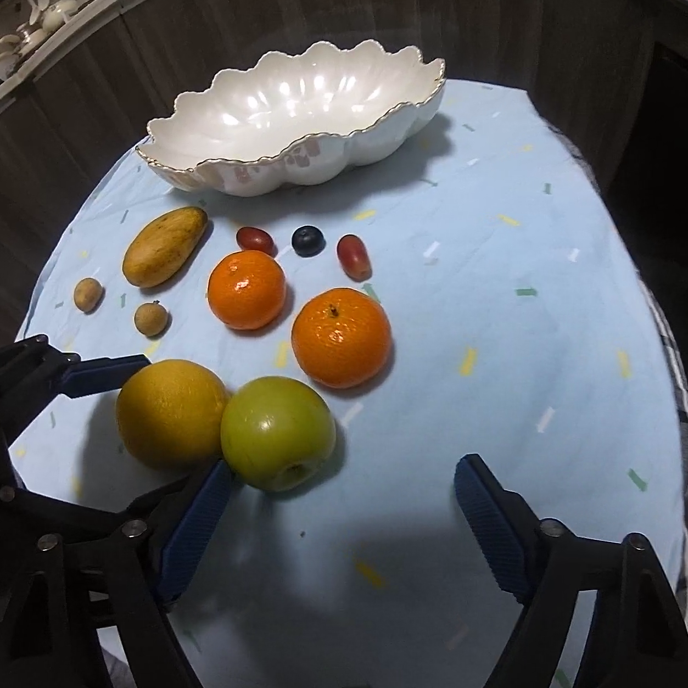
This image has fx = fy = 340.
> The bowl near column 311, row 115: which way does the light blue cloth near column 530, row 356 have to move to get there, right or left? Return JSON.
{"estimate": "left"}
> To put the light blue cloth near column 530, row 356 where the orange round fruit near column 341, row 333 is, should it go right or left in the photo? Return JSON.
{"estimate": "left"}
> Which vertical direction in the image is the bowl near column 311, row 115 from the green apple? Answer up or down. Return JSON.
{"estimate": "up"}
> In this image, would the blueberry be right or left of the light blue cloth near column 530, row 356? Return JSON.
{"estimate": "left"}
> Which way must the light blue cloth near column 530, row 356 move to reach the green apple, left or right? Return JSON.
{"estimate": "left"}
